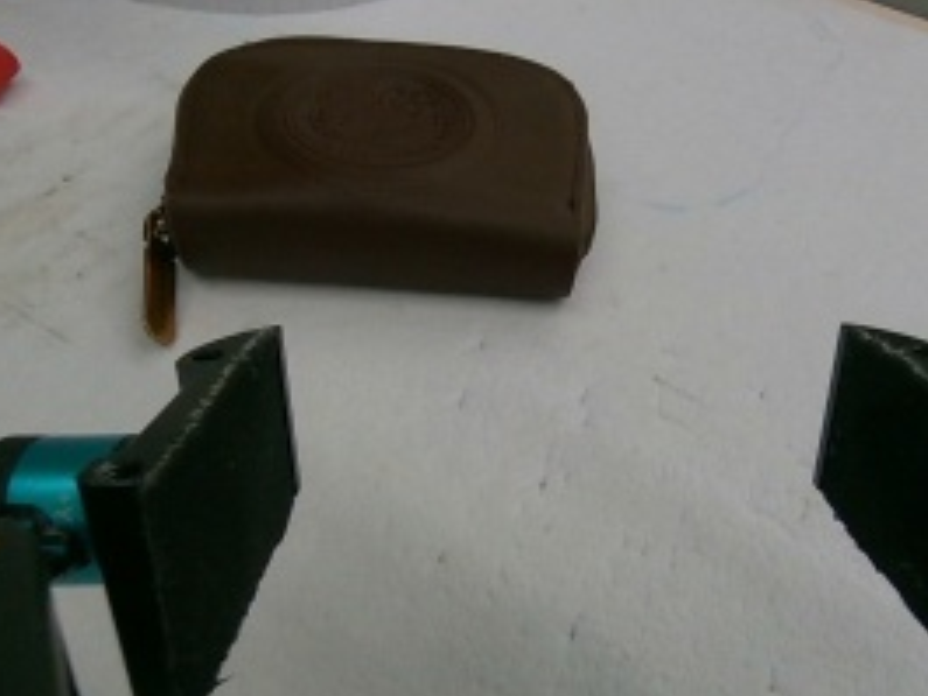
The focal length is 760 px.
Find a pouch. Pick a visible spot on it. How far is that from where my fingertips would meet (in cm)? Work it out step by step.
Where the fingertips would meet: at (556, 460), depth ≈ 11.2 cm
Pouch: at (379, 162), depth ≈ 18.2 cm
Ahead = object depth − fingertip depth = 18.2 − 11.2 = 7.0 cm
Right of the fingertips ≈ -3.7 cm
Down from the fingertips ≈ -6.7 cm
Total distance = √(ahead² + right² + down²) = √(7.0² + (-3.7)² + (-6.7)²) = 10.4 cm
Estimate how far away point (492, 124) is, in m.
0.196
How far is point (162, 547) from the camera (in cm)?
7.4
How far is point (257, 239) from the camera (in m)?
0.176
